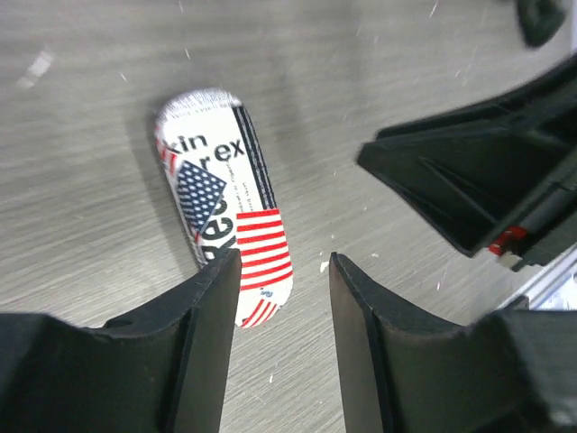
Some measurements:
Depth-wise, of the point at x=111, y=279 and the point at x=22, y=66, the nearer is the point at x=22, y=66.
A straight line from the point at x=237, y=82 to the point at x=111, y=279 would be one hundred fifty-three millimetres long.
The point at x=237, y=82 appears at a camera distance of two hundred forty-two millimetres.
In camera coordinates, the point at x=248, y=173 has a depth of two hundred seventeen millimetres.
